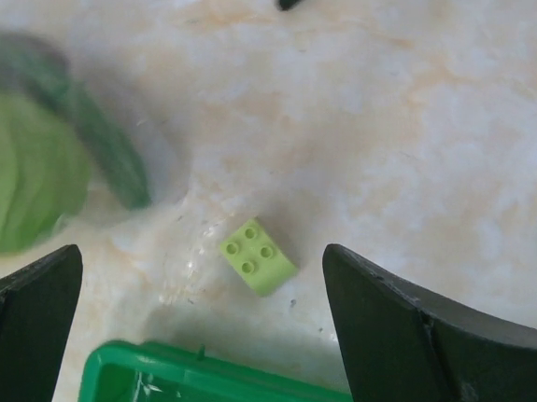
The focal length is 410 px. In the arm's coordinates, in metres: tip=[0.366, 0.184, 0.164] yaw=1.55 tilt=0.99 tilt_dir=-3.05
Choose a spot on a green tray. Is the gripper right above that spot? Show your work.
Green tray: pixel (181, 380)
Spot straight below the gripper: (237, 250)
Gap right in the image ≈ -0.030 m
Gap up in the image ≈ -0.076 m
Image right, in the arm's axes = (cos(yaw), sin(yaw)) = (cos(1.55), sin(1.55)) = (0.021, 1.000)
Image up, in the arm's axes = (-sin(yaw), cos(yaw)) = (-1.000, 0.021)
Move = gap right · image right + gap up · image up = -0.030 · (0.021, 1.000) + (-0.076) · (-1.000, 0.021) = (0.075, -0.032) m
Goal = tip + move = (0.366, 0.184) + (0.075, -0.032) = (0.441, 0.152) m
Distance to move = √(0.075² + (-0.032)²) = 0.082 m
Lined up (within 0.02 m)? 0.082 ≥ 0.02, so no
